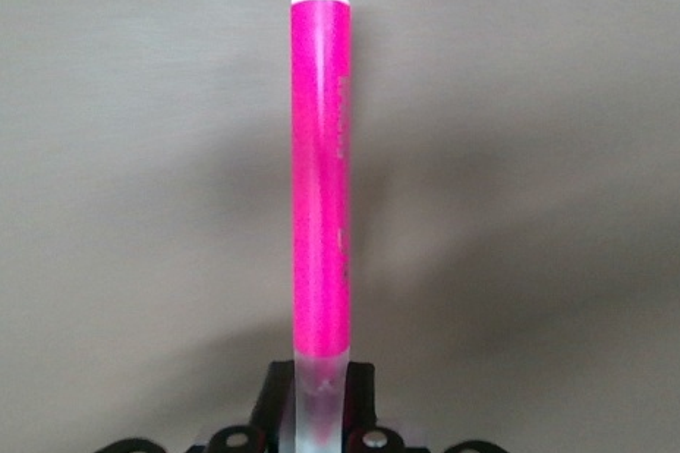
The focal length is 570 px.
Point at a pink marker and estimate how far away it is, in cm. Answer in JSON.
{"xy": [318, 6], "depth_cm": 12.9}
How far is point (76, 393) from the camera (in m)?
0.197
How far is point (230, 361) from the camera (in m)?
0.197
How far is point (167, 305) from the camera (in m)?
0.193
